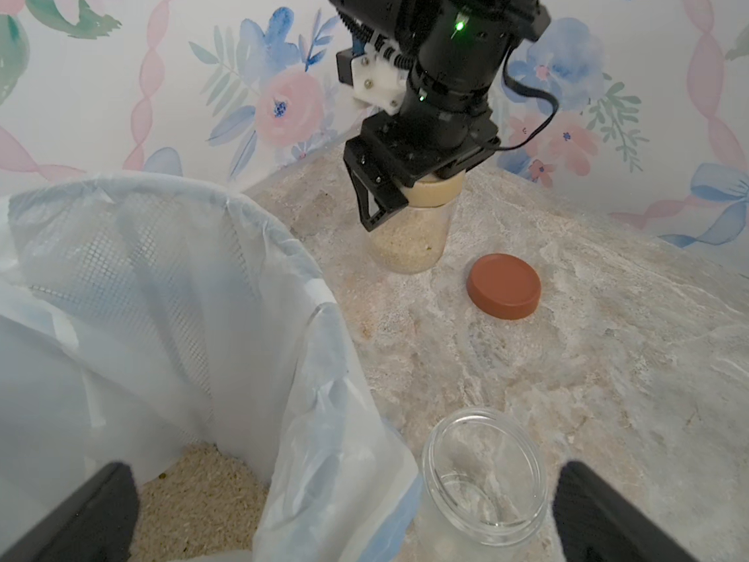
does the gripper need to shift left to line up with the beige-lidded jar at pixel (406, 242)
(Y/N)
N
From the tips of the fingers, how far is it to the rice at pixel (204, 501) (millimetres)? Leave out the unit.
321
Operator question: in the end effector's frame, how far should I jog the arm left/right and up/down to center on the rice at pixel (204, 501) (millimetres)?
left: 113, down: 254
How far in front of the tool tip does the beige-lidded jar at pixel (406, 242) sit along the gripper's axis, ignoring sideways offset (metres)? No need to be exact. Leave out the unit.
0.30
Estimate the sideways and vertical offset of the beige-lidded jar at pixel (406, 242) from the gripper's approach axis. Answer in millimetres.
right: 56, down: 114
